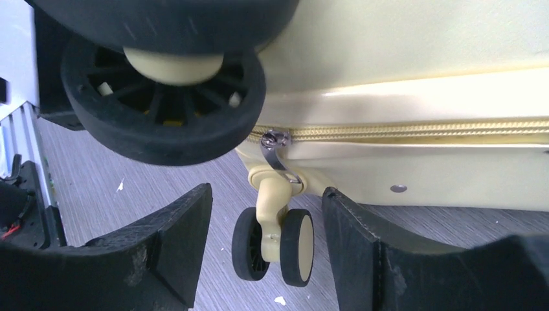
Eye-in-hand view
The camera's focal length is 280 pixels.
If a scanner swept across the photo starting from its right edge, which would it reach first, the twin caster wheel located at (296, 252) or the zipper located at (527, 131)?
the zipper

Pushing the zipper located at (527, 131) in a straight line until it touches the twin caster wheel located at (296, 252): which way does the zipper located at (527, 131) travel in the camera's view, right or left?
left

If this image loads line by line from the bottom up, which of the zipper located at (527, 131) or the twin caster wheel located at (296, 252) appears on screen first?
the twin caster wheel

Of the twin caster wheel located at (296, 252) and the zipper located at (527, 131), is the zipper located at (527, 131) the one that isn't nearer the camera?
no

